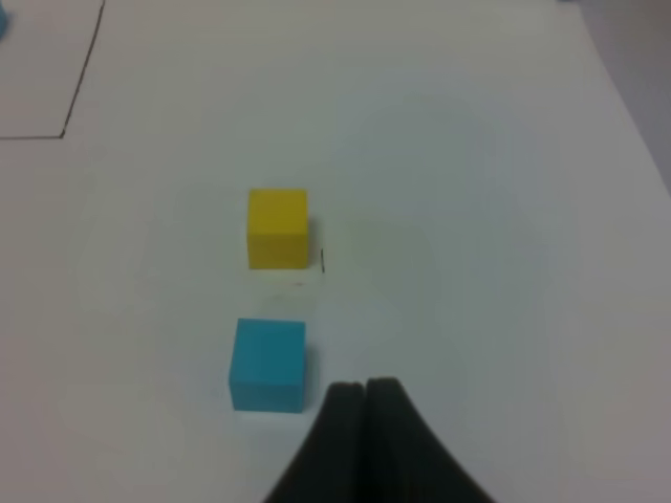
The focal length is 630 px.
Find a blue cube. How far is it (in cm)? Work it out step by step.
Location: (269, 363)
Edges: (265, 410), (269, 319)
Apparent size = sqrt((269 - 265)^2 + (410 - 319)^2) = 91 px
True size ≈ 5.3 cm
Depth = focal length * true size / apparent size = 630 * 5.3 / 91 = 36.7 cm
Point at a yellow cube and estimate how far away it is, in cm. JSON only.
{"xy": [278, 226], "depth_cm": 41.1}
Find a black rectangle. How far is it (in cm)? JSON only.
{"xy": [73, 100], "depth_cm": 53.7}
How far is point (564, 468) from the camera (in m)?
0.358
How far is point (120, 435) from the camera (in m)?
0.360
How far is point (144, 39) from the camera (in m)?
0.596
